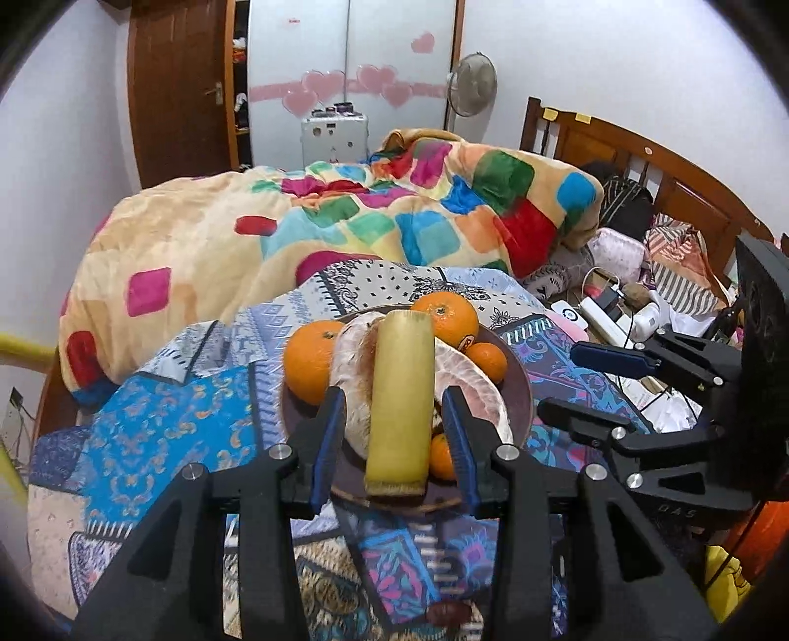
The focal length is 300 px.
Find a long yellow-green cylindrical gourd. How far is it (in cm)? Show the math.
Pixel: (401, 408)
Edges: (371, 401), (433, 406)
Span in pixels = √((433 − 371)² + (406 − 401)²) = 62 px
Physical span ≈ 3.5 cm
Distance from the camera = focal length × physical span / span in pixels = 300 × 3.5 / 62 = 16.9 cm
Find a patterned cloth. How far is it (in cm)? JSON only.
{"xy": [187, 252], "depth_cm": 42.4}
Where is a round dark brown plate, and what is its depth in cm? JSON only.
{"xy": [516, 390], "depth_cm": 22.3}
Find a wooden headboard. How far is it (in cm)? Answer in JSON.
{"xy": [590, 141], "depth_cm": 100.0}
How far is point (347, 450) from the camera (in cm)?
19.6
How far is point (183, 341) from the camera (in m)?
0.315
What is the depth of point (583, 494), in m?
0.056
